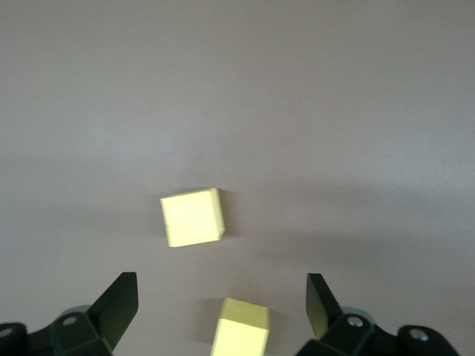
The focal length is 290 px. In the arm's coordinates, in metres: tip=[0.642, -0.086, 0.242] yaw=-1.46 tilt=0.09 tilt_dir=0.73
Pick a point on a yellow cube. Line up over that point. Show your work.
Yellow cube: pixel (191, 214)
Spot straight below the gripper: (242, 222)
Gap right in the picture: about -0.060 m
Gap up in the picture: about 0.020 m
Picture right, in the arm's axes = (cos(yaw), sin(yaw)) = (cos(-1.46), sin(-1.46)) = (0.111, -0.994)
Picture up, in the arm's axes = (-sin(yaw), cos(yaw)) = (0.994, 0.111)
Move = gap right * picture right + gap up * picture up = -0.060 * (0.111, -0.994) + 0.020 * (0.994, 0.111) = (0.013, 0.062) m
Goal = tip + move = (0.642, -0.086) + (0.013, 0.062) = (0.655, -0.024) m
Length of the move = sqrt(0.013^2 + 0.062^2) = 0.063 m
Already lined up (within 0.02 m)? 0.063 >= 0.02, so no
